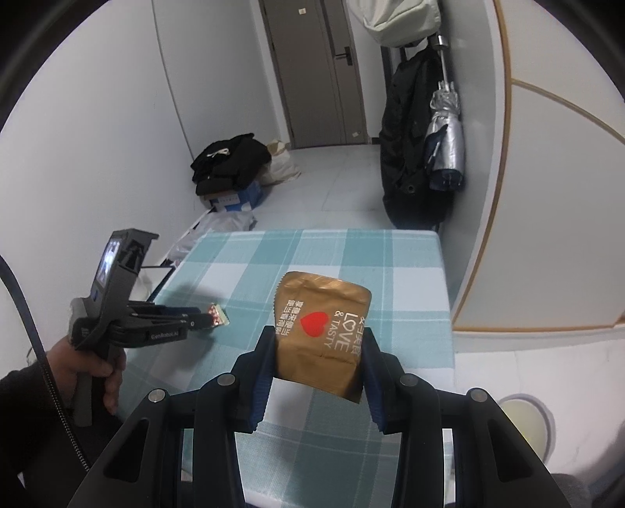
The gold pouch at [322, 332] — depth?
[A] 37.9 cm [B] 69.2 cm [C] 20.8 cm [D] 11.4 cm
[D]
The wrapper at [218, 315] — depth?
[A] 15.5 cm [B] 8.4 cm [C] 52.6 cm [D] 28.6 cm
[D]
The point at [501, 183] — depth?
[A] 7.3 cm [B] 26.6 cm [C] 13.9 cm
[B]
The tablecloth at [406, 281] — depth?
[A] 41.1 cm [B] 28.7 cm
[B]
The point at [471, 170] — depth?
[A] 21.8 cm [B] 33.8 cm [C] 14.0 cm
[B]
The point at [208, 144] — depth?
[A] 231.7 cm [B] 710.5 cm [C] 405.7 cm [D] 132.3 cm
[D]
